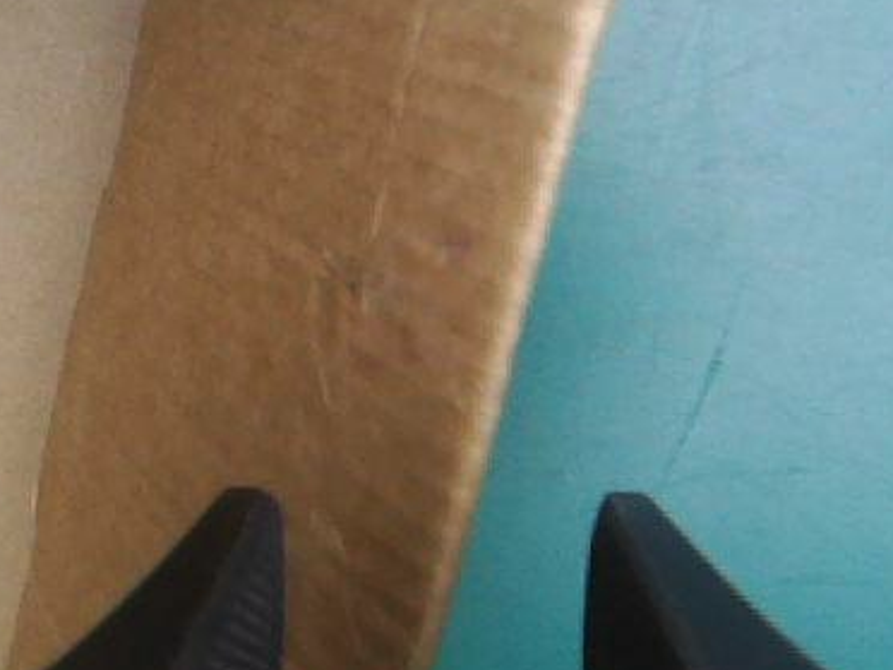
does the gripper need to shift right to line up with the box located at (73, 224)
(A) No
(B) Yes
A
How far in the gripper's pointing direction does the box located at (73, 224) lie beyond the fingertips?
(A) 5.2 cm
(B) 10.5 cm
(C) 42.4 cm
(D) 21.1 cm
B
